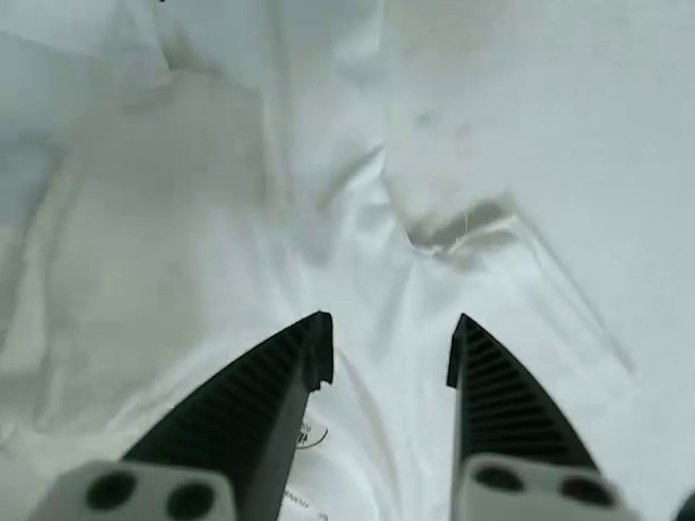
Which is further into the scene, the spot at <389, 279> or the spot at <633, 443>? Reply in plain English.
The spot at <633, 443>.
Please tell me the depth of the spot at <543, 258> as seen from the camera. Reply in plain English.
It's about 204 millimetres away.
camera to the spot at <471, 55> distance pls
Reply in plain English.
Roughly 180 millimetres.
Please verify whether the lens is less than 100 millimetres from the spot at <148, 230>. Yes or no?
no
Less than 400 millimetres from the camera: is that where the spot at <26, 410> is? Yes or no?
yes
